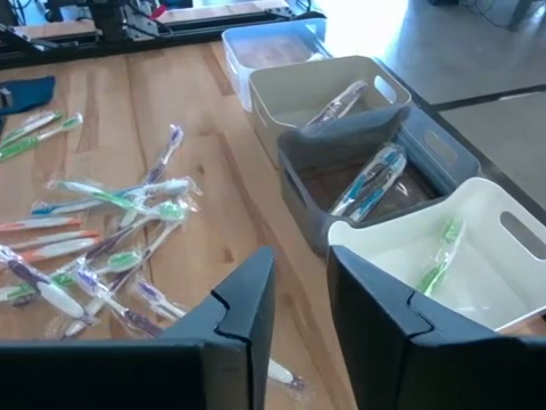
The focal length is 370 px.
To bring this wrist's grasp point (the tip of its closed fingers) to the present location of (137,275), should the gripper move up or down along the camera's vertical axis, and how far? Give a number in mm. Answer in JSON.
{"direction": "down", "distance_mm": 55}

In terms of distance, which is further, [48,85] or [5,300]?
[48,85]

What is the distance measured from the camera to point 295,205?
0.423 meters

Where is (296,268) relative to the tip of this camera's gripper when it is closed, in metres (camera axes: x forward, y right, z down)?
(0.292, 0.015, 0.050)

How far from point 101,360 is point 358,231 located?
342 mm

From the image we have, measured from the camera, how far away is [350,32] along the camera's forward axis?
2.662 m

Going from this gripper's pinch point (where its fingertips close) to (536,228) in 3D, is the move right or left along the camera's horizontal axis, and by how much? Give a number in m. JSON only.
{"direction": "right", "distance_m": 0.237}

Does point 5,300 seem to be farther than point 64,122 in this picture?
No

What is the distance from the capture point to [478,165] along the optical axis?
15.65 inches

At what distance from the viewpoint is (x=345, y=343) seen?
9.2 centimetres

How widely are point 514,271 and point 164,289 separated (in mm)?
358

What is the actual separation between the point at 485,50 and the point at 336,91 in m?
2.512

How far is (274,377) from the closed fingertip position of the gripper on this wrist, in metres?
0.251

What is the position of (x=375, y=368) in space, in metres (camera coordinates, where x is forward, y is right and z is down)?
(0.074, 0.020, 0.032)

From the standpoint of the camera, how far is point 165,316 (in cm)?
35.8

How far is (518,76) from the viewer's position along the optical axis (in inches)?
89.28

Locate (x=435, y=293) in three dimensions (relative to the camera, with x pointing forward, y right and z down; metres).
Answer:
(0.378, 0.166, 0.090)

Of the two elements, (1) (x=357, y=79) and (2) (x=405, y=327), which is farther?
(1) (x=357, y=79)

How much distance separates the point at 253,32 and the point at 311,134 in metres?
0.330

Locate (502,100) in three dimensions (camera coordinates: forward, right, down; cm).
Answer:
(209.3, 131.2, -59.7)

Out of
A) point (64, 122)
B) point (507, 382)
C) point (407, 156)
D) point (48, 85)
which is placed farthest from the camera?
point (48, 85)

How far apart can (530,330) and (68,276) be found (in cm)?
46.1

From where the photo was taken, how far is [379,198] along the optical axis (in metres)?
0.455

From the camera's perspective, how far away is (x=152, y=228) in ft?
1.400

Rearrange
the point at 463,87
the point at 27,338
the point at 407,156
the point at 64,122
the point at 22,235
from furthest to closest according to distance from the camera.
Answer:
1. the point at 463,87
2. the point at 64,122
3. the point at 407,156
4. the point at 22,235
5. the point at 27,338

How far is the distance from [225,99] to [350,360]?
22.51 inches

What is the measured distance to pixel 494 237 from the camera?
38.6 cm
